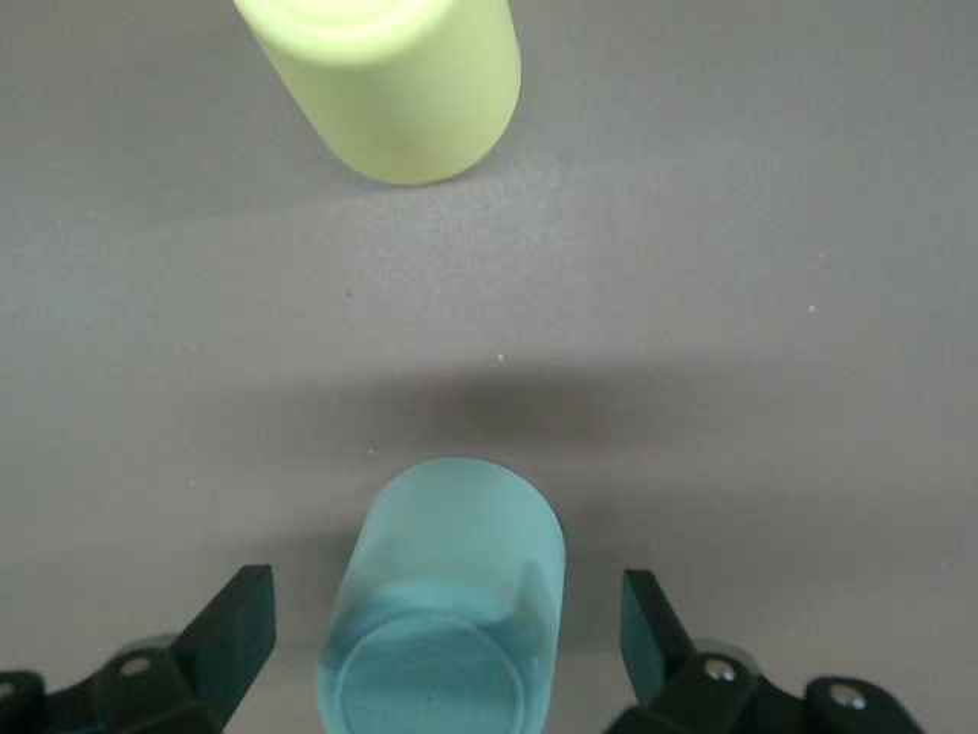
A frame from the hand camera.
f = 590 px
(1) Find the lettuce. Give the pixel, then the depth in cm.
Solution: No lettuce in this image
